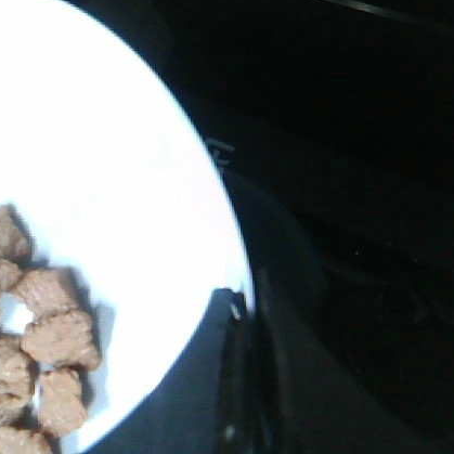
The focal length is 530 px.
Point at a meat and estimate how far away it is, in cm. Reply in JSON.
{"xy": [60, 340], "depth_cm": 13.6}
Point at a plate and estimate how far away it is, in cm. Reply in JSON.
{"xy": [30, 109], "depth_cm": 13.9}
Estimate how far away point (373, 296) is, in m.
0.19
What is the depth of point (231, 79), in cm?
22.0
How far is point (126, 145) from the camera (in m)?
0.13
